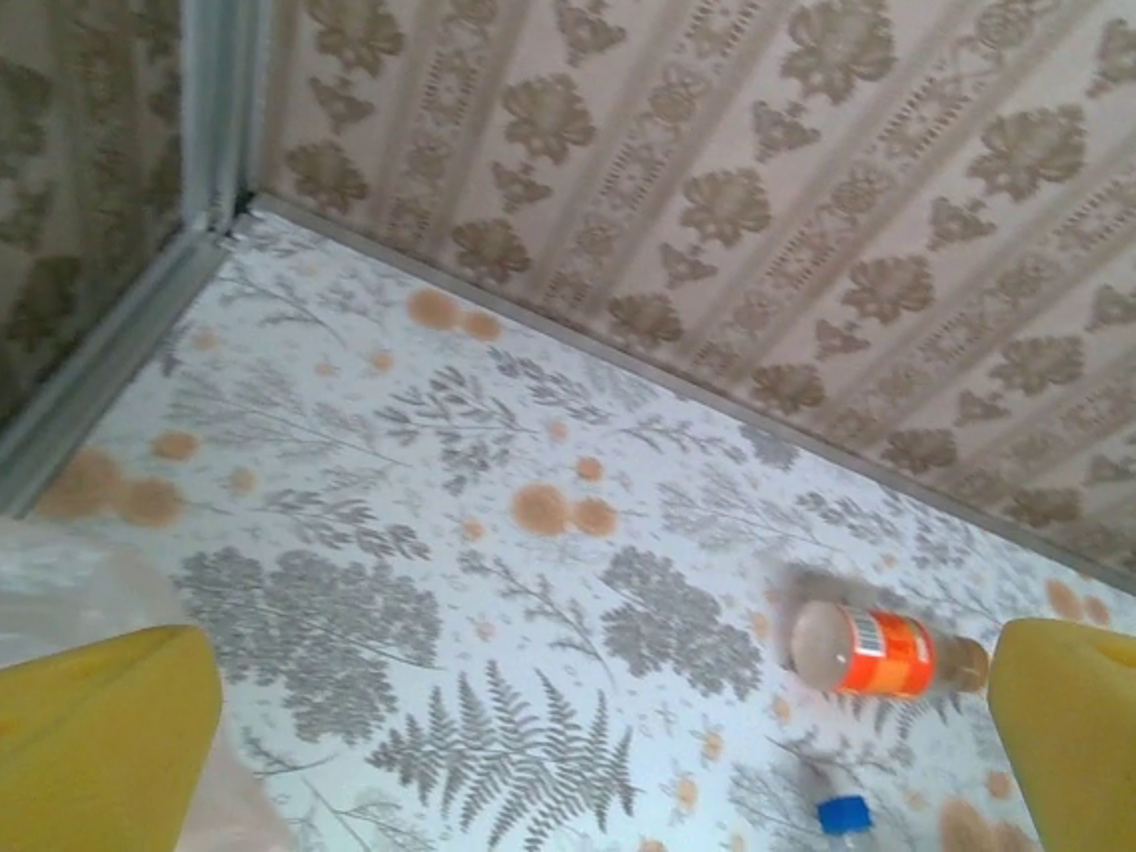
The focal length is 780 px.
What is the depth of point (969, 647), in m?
0.575
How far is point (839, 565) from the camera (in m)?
0.622
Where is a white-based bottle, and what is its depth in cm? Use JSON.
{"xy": [849, 651], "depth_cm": 50.5}
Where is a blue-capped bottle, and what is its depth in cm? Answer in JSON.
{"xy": [845, 817], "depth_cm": 45.9}
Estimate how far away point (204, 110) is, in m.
0.551
